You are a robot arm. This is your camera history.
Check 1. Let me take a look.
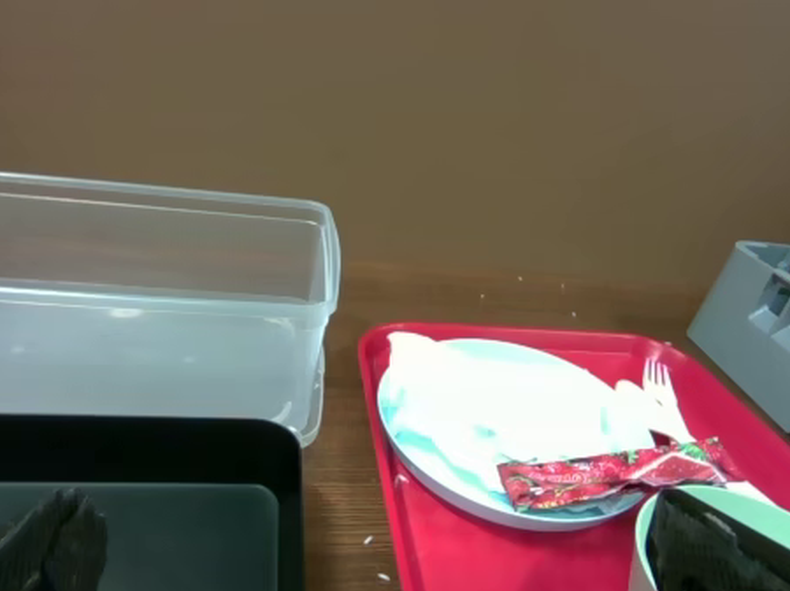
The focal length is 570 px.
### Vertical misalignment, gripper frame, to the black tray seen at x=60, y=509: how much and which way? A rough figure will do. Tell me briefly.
9 mm up in the wrist view.

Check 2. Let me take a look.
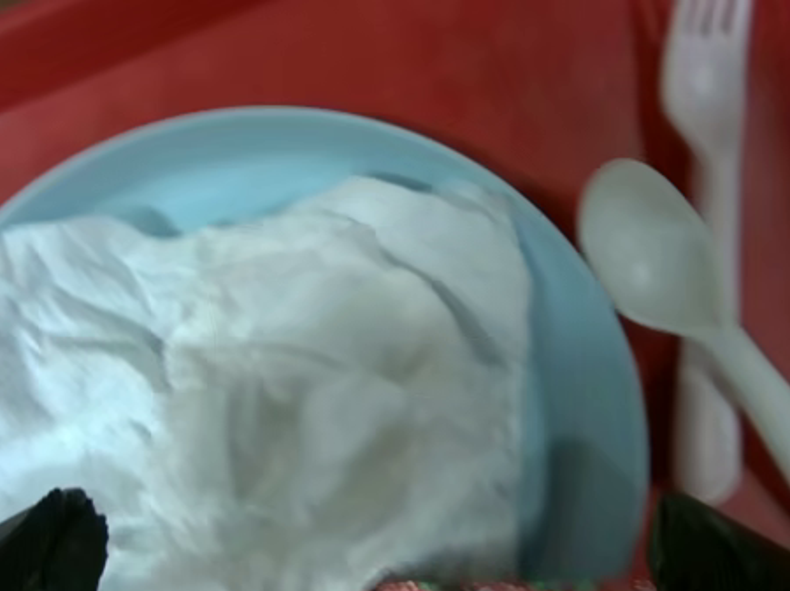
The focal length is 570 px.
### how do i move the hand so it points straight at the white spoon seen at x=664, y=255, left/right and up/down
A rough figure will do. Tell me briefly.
It needs 76 mm to the right and 21 mm up.

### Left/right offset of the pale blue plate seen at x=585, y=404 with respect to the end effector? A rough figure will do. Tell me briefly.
That's 58 mm to the right.

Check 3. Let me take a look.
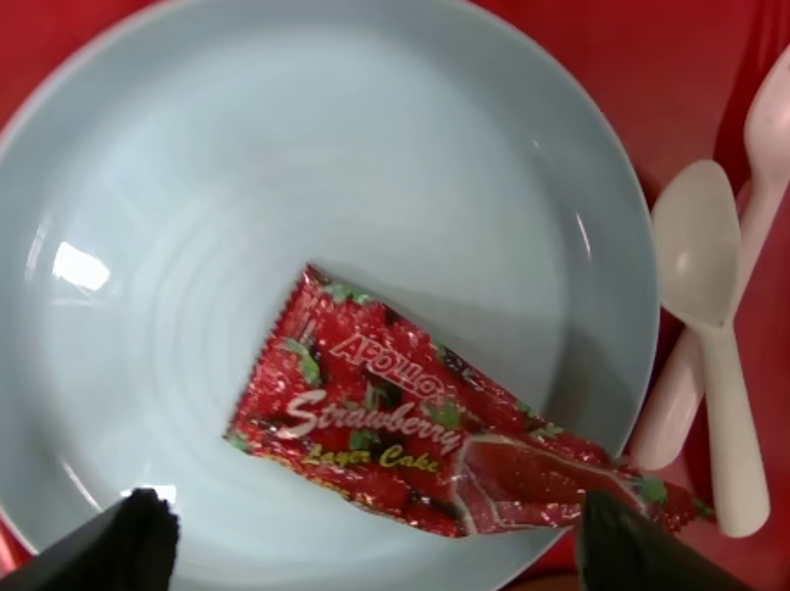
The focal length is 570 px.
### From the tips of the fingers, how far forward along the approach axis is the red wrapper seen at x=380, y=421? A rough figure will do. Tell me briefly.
64 mm in the pointing direction.

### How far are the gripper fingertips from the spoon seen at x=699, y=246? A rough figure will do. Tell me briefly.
It's 135 mm.

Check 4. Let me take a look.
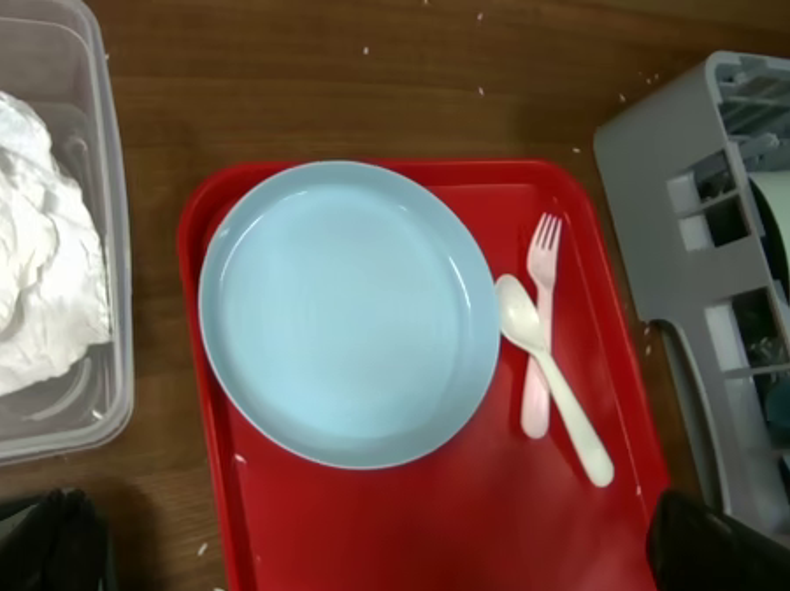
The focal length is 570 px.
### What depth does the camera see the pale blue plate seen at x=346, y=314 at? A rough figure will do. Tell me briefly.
It's roughly 350 mm from the lens.

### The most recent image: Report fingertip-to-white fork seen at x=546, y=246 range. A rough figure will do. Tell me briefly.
Looks like 349 mm.

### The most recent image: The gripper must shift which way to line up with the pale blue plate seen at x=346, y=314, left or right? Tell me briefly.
Should be left.

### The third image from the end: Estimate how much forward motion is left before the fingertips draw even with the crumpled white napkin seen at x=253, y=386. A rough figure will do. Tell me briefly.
53 mm forward.

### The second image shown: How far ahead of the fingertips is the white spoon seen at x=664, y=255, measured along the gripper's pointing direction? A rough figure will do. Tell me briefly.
Close to 70 mm.

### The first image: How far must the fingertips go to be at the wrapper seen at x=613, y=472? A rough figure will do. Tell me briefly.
approx 286 mm

